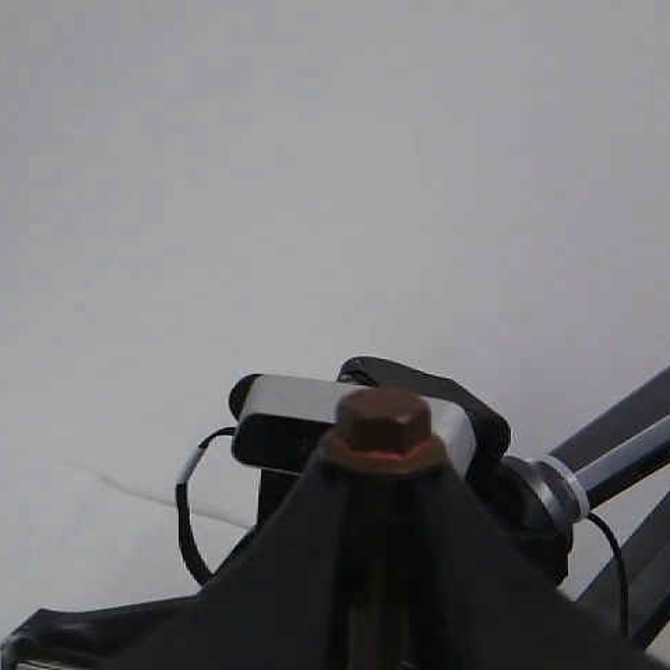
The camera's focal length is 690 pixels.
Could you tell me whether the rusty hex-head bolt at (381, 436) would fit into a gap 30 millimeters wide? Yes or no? Yes.
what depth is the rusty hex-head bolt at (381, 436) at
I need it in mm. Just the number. 102
